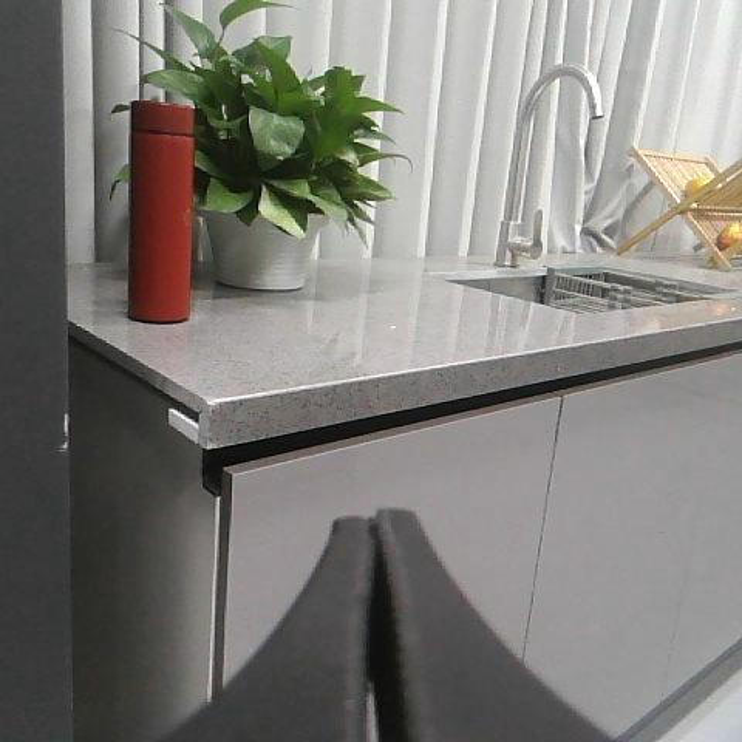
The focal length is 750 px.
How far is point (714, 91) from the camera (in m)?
2.238
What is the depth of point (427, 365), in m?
0.760
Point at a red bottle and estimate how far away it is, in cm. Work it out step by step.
Pixel: (163, 209)
Edge pixels: (161, 102), (161, 323)
Apparent span = 323 - 102 = 221 px
Actual span ≈ 22.9 cm
Distance from the camera = focal length · actual span / apparent span = 750 · 22.9 / 221 = 77.7 cm
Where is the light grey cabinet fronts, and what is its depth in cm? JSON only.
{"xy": [472, 503], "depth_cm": 86.8}
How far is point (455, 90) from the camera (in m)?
1.571
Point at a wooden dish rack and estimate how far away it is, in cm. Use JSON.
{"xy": [727, 203], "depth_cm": 197.4}
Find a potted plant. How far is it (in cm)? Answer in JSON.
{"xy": [265, 155], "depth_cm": 92.2}
